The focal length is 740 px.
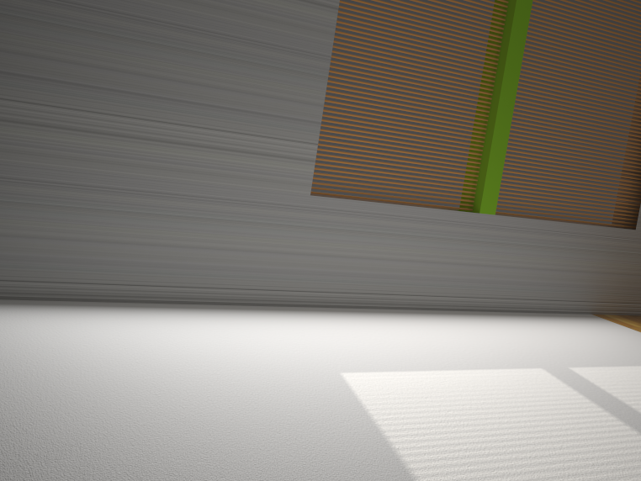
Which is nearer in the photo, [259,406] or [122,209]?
[259,406]

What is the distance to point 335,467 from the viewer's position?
237cm

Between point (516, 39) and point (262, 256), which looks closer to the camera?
point (262, 256)

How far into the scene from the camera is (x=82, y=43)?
355 cm

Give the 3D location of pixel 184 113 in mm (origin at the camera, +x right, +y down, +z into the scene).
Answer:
(-710, -662, 3857)

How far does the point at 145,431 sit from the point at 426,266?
107 inches

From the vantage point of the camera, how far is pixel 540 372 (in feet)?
12.5

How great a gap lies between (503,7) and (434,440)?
10.4ft

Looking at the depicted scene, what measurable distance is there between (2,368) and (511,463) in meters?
1.86

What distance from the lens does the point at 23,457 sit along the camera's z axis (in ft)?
6.97

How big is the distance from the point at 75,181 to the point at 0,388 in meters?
1.37

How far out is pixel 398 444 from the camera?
2.63 metres

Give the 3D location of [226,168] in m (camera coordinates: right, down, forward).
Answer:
(-0.51, -0.39, 4.03)

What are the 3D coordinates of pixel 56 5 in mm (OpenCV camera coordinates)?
(-1249, -1113, 3465)

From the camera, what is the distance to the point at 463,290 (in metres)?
4.97

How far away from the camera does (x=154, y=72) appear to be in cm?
374

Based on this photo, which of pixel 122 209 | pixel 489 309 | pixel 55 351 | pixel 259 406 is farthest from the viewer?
pixel 489 309

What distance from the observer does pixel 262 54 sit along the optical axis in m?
3.99

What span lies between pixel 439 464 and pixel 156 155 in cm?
216

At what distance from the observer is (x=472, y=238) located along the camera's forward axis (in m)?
4.92

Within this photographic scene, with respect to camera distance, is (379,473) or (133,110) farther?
(133,110)

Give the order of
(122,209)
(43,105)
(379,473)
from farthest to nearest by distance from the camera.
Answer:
(122,209), (43,105), (379,473)

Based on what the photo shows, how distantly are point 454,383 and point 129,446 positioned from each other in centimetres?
163
